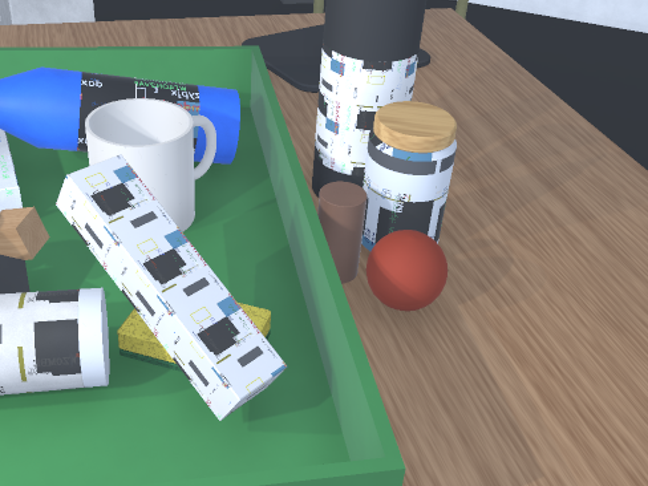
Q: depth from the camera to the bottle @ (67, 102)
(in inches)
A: 29.3 in from the camera.
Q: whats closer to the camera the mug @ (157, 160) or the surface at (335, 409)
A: The surface at (335, 409) is in front.
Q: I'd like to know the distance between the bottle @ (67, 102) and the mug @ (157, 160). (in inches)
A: Just about 5.2 in.
